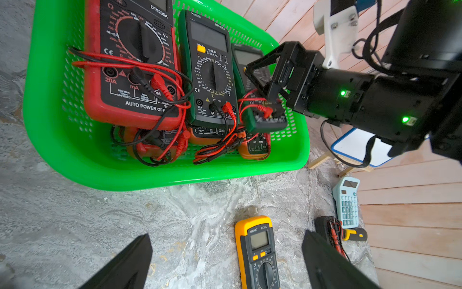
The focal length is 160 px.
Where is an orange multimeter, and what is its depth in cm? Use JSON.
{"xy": [259, 249], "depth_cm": 27.0}
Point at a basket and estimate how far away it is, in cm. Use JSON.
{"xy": [149, 180], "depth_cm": 14.7}
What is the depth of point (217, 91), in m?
0.232
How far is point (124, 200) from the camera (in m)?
0.211
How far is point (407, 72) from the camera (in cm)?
13.9
